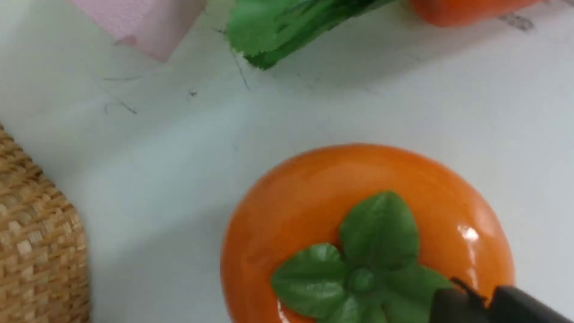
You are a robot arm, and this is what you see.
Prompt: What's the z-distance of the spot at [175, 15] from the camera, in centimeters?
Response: 20.0

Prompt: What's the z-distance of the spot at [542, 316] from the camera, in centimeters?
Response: 9.9

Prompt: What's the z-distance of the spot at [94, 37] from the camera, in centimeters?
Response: 22.7

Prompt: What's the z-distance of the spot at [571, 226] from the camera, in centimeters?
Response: 19.8

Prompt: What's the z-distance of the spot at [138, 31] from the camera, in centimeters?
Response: 18.4

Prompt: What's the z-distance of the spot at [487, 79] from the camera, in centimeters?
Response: 20.5

